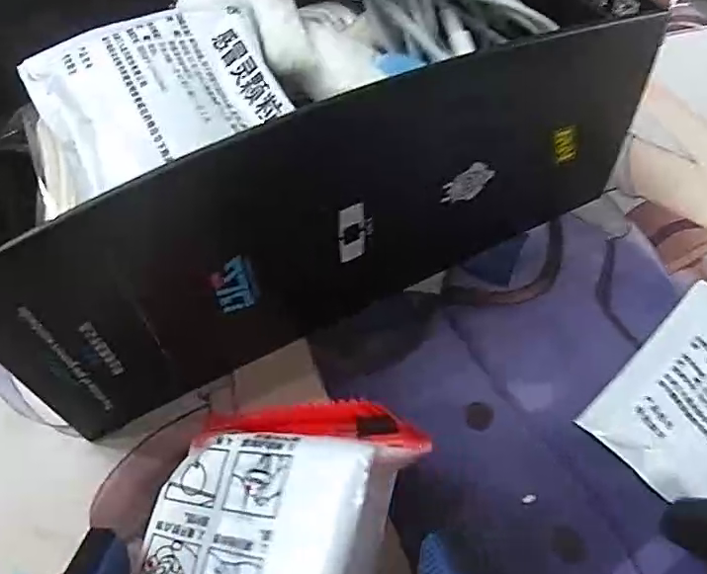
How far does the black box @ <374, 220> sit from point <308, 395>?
Somewhere around 0.047 m.

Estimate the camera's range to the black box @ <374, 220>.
Approximately 0.134 m.

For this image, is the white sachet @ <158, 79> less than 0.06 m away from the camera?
no

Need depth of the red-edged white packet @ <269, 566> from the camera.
I'd estimate 0.099 m.

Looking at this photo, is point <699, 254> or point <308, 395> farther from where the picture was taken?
Point <699, 254> is deeper.

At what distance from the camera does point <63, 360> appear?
Roughly 0.112 m from the viewpoint.

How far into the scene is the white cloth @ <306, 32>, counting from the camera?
About 0.155 m.

